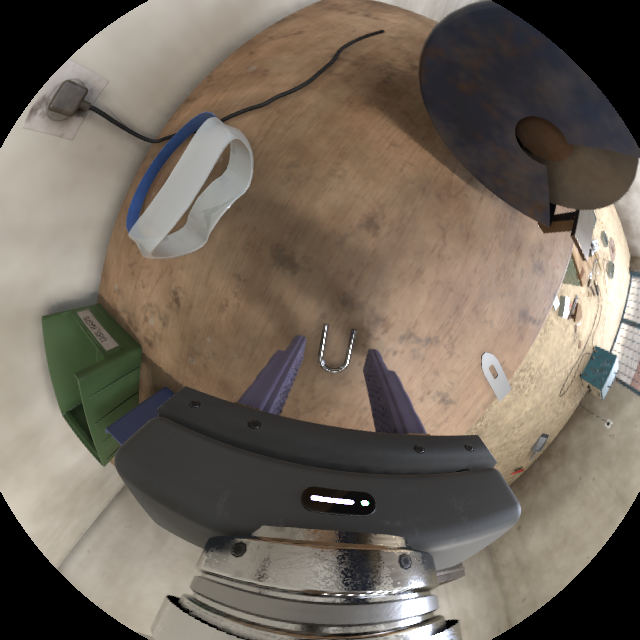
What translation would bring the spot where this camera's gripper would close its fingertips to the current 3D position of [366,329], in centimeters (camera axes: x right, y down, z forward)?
(3.2, -2.3, 1.0)

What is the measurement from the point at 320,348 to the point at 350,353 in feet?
0.100

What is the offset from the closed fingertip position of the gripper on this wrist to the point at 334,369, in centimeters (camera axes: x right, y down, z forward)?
(0.0, 1.9, 1.8)

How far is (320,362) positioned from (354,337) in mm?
43

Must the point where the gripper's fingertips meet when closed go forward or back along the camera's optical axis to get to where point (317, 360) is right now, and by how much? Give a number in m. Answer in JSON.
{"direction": "forward", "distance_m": 0.022}

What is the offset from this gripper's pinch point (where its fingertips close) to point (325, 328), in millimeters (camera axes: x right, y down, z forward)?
(-9, -24, 7)

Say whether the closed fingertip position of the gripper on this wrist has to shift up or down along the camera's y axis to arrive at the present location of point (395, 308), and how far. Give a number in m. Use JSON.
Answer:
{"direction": "up", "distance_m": 0.044}

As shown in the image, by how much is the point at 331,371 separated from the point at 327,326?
1.90 inches

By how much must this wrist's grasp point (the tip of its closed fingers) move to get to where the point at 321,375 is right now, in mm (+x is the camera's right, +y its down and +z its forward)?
(-13, 28, 26)

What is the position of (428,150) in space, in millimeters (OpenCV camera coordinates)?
(116, -182, 164)

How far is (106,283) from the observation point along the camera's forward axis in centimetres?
23.3

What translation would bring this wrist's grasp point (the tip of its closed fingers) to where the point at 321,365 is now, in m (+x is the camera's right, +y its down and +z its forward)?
(-0.013, 0.014, 0.017)

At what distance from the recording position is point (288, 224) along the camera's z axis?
0.198m

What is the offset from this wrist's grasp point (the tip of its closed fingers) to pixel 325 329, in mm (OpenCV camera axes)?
(-9, -23, 7)

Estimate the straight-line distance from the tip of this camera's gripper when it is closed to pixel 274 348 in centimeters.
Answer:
6.7

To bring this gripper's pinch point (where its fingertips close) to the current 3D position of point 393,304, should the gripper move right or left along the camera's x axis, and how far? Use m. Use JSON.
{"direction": "right", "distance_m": 0.058}

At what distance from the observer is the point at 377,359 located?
175 mm

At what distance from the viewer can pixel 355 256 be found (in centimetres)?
20.0

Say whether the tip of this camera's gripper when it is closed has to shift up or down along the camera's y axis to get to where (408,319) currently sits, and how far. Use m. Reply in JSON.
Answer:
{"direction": "up", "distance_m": 0.033}

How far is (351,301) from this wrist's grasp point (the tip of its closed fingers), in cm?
5.3
